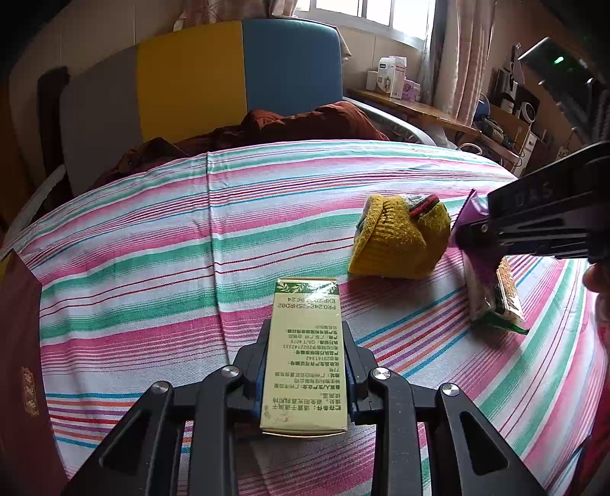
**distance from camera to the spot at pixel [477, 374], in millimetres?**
105 millimetres

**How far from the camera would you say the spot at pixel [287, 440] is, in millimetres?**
85 millimetres

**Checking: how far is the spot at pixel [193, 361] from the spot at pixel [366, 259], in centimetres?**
11.6 centimetres

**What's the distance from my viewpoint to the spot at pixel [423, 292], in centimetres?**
14.8 centimetres

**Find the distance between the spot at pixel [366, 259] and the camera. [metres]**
0.142 metres

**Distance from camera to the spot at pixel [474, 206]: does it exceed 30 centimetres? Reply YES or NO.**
NO

